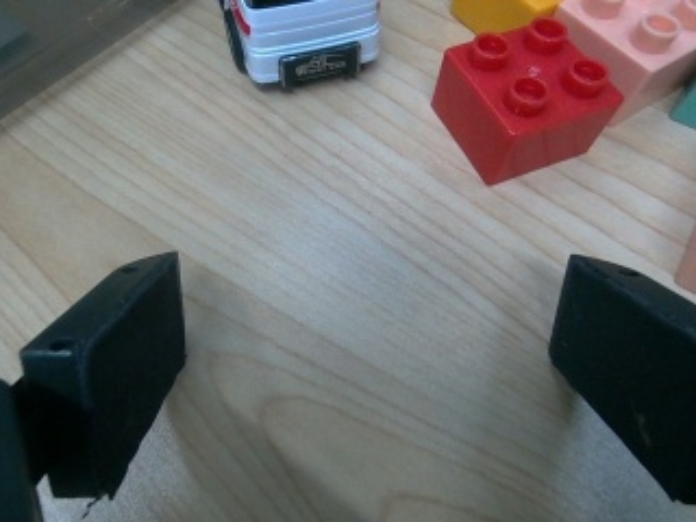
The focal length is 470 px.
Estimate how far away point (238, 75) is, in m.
0.142
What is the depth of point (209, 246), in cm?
11.4
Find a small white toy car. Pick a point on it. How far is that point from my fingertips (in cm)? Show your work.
Where the fingertips would meet: pixel (358, 287), depth ≈ 11.2 cm
Small white toy car: pixel (301, 40), depth ≈ 12.7 cm
Forward = object depth - fingertip depth = 12.7 - 11.2 = 1.5 cm
Right of the fingertips ≈ -1.4 cm
Down from the fingertips ≈ -6.6 cm
Distance = √(forward² + right² + down²) = √(1.5² + (-1.4)² + (-6.6)²) = 6.9 cm
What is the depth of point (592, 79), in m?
0.113
